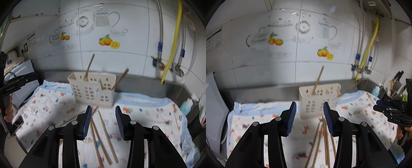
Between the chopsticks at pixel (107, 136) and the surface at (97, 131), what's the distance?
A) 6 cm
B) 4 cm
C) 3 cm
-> B)
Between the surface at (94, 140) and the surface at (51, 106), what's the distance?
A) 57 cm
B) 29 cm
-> B)
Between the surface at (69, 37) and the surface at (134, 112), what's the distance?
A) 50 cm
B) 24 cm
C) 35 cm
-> A)
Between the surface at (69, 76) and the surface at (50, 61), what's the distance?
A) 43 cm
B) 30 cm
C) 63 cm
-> B)
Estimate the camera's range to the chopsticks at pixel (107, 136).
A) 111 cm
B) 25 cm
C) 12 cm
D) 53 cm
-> B)
